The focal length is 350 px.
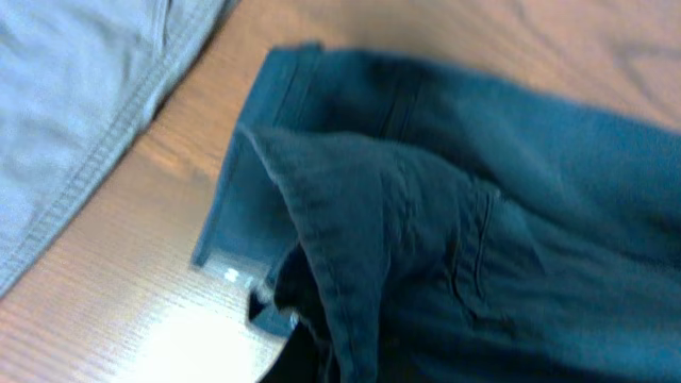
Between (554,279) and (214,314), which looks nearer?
(214,314)

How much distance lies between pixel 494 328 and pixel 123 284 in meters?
0.248

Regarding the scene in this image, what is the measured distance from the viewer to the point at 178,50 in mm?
220

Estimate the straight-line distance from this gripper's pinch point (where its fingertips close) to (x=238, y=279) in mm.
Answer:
146

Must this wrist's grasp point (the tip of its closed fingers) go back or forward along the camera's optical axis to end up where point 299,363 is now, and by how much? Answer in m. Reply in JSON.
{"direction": "back", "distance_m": 0.033}

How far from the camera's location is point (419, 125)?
257 millimetres

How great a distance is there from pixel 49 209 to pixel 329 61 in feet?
0.656

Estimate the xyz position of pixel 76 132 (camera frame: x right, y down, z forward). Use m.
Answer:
(-0.160, -0.036, 0.205)

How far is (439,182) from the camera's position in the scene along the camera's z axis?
9.71 inches

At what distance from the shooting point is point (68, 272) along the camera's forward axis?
0.210 m

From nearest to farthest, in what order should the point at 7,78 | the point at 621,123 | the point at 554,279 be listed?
the point at 7,78
the point at 554,279
the point at 621,123

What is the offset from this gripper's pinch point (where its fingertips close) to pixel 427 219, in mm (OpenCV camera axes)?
(58, -15, 140)

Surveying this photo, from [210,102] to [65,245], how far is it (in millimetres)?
127

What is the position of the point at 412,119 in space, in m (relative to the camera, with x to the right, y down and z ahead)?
(0.051, -0.054, 0.257)

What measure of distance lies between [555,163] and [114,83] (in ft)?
1.033

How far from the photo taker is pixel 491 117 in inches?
10.34

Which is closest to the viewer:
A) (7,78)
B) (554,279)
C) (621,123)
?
(7,78)

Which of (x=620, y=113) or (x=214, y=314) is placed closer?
(x=214, y=314)

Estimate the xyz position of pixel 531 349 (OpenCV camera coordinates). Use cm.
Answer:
(13.2, 11.1, 24.1)

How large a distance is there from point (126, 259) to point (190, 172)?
0.067 m

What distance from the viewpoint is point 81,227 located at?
0.705 ft

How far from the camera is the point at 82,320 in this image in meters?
0.208

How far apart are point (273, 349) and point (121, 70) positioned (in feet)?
0.653

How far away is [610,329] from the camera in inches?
9.81

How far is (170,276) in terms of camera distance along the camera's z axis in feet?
0.719

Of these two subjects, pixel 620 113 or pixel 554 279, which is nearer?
pixel 554 279

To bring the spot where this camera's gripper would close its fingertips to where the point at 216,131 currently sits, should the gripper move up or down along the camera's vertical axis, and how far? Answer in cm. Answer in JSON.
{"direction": "up", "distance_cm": 7.5}
